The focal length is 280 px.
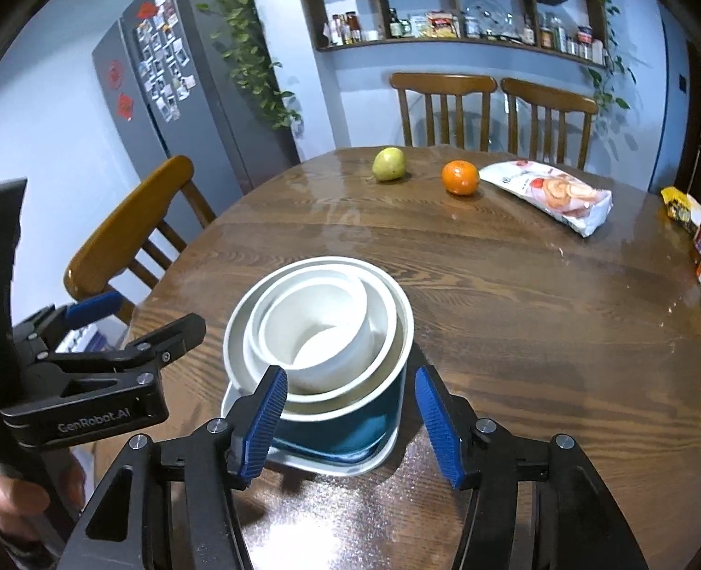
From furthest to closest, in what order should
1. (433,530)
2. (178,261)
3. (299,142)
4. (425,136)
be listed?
(299,142) > (425,136) > (178,261) > (433,530)

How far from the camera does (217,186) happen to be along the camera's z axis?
3.918 ft

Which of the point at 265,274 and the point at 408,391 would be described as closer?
the point at 408,391

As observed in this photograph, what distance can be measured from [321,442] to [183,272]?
0.377 meters

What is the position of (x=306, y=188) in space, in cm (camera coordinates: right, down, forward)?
(-8.6, -18.8, 52.7)

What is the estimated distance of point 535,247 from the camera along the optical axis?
1.026 feet

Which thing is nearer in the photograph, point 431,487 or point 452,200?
point 431,487

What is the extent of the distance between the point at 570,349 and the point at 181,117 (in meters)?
1.457

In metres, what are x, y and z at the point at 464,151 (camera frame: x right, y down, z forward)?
(0.252, -0.301, 0.547)

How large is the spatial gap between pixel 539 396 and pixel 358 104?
4.955 ft

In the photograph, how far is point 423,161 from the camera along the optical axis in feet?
1.737

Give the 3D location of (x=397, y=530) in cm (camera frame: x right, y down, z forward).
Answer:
(3.4, 17.6, 14.6)

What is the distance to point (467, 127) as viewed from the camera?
1.096 meters

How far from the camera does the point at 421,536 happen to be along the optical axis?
139 millimetres

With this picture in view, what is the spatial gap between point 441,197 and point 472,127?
988mm

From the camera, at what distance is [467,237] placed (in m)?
0.346

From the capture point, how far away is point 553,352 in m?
0.215

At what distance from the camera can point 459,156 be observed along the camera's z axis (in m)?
0.530

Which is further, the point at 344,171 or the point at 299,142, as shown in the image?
the point at 299,142

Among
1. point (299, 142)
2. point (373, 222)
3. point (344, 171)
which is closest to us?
point (373, 222)

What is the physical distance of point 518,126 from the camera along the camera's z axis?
3.180ft

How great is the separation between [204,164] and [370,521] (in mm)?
1397

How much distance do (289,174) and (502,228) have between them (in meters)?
0.465
